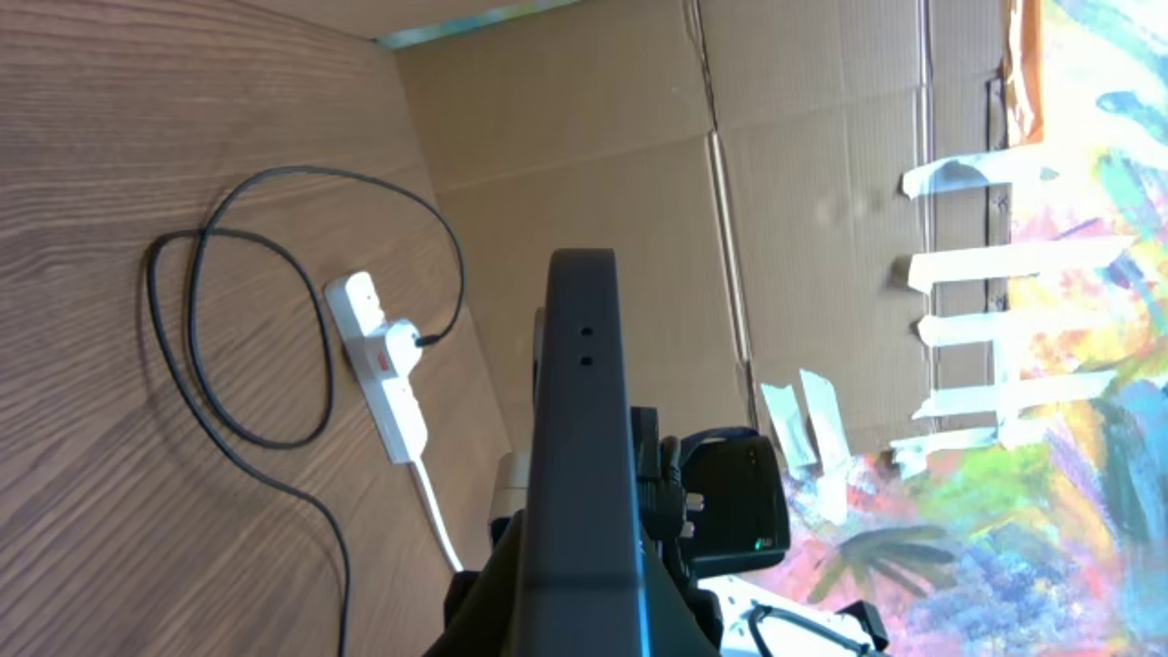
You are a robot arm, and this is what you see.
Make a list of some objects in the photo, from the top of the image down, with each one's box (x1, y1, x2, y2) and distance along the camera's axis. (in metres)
colorful painting: [754, 0, 1168, 655], 1.088 m
brown cardboard sheet: [398, 0, 748, 449], 0.882 m
brown cardboard sheet: [701, 0, 1002, 453], 0.858 m
white power strip: [325, 272, 462, 571], 0.572 m

